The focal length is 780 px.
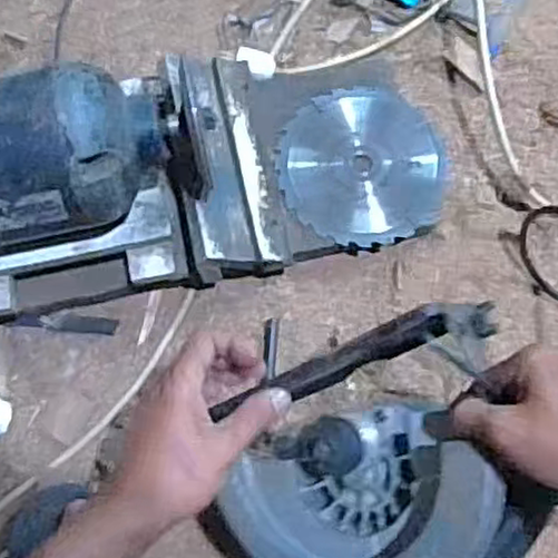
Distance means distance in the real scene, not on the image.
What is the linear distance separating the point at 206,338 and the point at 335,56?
1.483 feet

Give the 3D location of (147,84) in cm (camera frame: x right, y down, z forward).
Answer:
(-13.5, -20.1, 78.5)

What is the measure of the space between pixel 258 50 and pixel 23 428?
0.462m

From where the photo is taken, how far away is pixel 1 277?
0.733 meters

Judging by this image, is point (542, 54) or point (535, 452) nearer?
point (535, 452)

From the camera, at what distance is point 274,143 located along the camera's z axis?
79.0cm

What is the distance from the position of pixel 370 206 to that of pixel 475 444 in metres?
0.343

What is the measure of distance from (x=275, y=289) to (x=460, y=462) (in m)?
0.337

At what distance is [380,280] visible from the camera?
793mm

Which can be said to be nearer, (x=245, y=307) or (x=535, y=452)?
(x=535, y=452)

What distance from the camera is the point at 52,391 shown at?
2.517ft

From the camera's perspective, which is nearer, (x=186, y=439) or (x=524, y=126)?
(x=186, y=439)

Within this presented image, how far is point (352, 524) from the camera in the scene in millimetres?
583

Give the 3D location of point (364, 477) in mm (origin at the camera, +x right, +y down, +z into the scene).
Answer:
(62, 143, 579)

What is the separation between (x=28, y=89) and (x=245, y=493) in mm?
355

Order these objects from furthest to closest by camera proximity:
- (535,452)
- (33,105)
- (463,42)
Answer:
(463,42) > (33,105) > (535,452)

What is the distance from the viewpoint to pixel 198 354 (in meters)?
0.516

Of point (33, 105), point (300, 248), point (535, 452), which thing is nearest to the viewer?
point (535, 452)

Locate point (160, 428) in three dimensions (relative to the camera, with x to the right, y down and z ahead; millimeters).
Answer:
(-74, 92, 490)

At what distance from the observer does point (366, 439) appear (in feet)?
1.870

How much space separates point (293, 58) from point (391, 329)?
0.433 meters

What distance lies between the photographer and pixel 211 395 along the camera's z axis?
56.9cm

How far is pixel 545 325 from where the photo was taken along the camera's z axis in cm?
78.3
